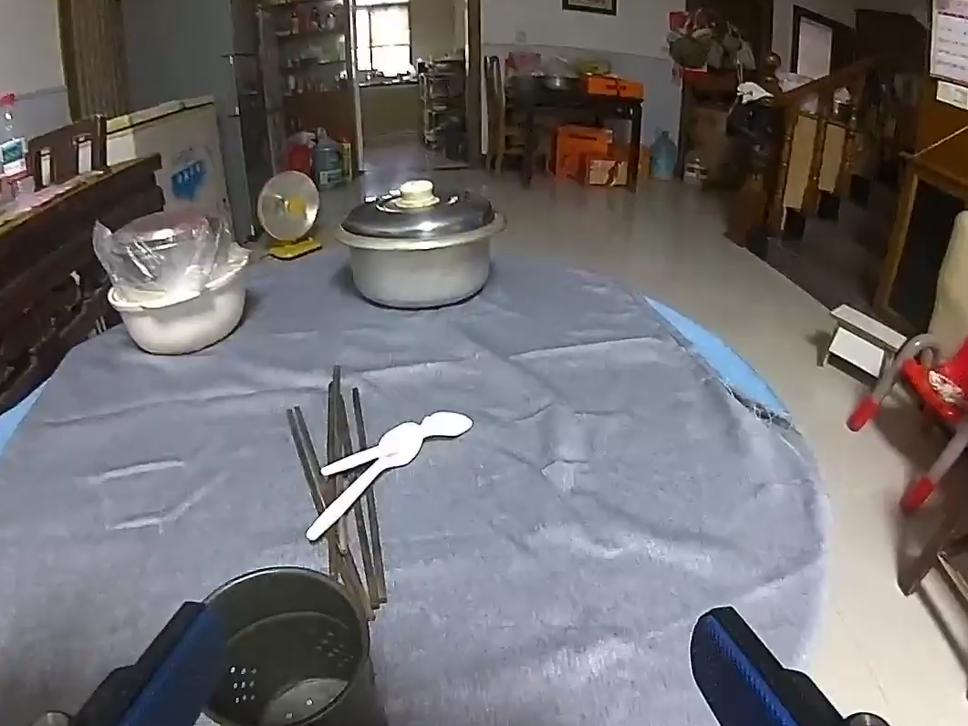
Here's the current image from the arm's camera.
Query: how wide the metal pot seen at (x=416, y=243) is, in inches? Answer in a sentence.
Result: The span of the metal pot seen at (x=416, y=243) from edge to edge is 7.4 inches.
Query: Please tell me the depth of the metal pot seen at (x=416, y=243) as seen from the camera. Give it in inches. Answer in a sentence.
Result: Seen from the camera, the metal pot seen at (x=416, y=243) lies at a depth of 23.8 inches.
